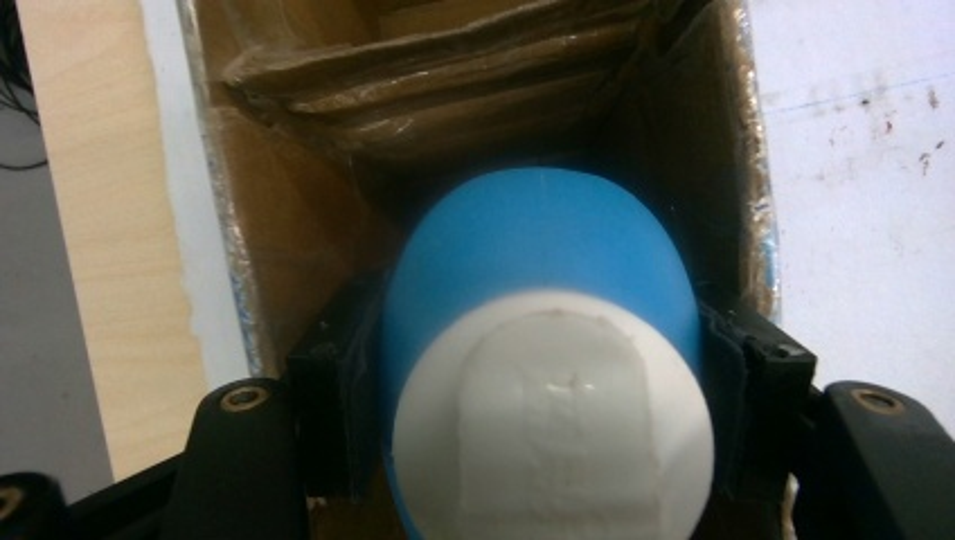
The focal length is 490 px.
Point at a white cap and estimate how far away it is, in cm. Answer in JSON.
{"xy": [555, 433], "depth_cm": 5.7}
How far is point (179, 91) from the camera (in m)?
0.277
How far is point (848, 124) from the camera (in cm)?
24.5
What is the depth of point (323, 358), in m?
0.072
